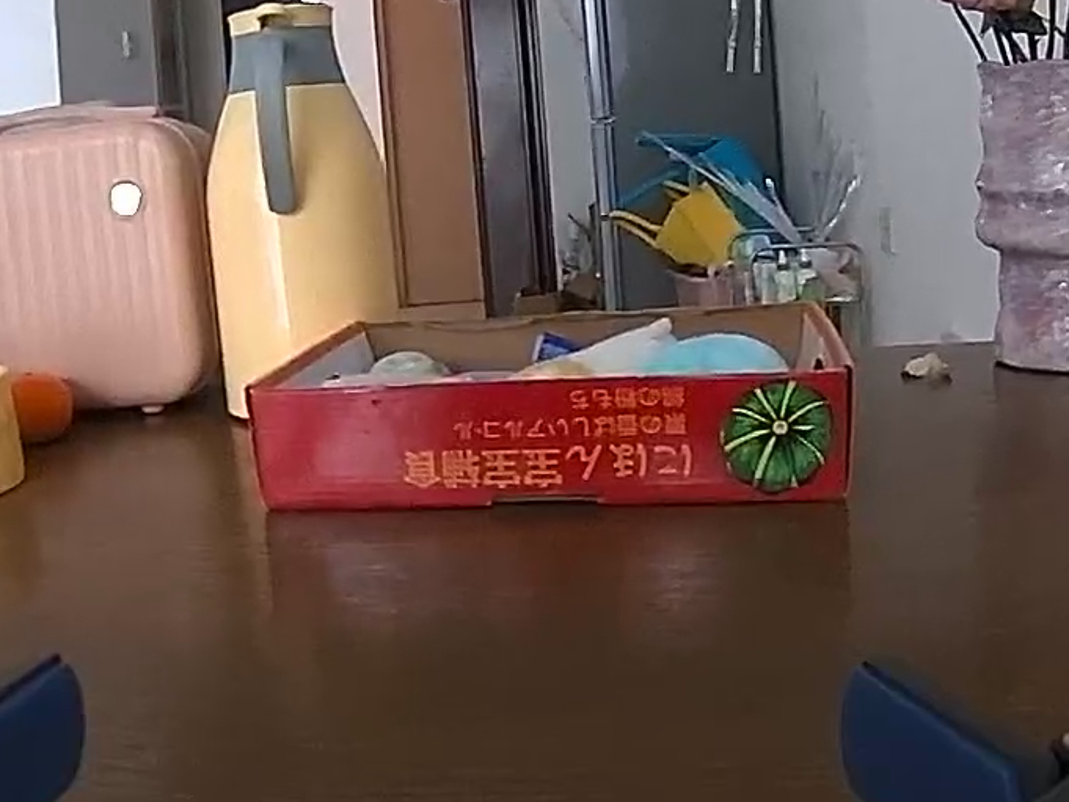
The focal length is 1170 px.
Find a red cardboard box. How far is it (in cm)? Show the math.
Location: (520, 437)
Endpoints: (250, 416), (851, 401)
Span in pixels = √((851 − 250)² + (416 − 401)²) = 601 px
Actual span ≈ 32.4 cm
Distance = focal length × actual span ÷ span in pixels = 1170 × 32.4 ÷ 601 = 63.1 cm
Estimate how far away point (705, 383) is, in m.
0.592
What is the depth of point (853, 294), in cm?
238.7
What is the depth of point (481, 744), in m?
0.384
